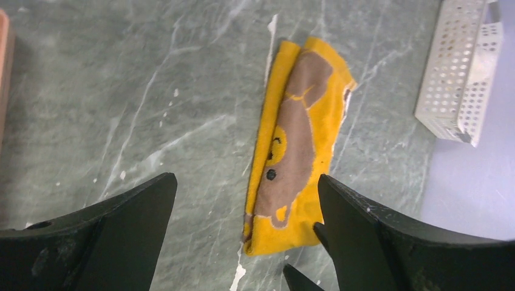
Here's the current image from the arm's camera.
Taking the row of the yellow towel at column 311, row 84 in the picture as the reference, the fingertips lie below it.
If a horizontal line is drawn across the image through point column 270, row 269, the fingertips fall above it.
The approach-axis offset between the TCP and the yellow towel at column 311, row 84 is 16 cm.
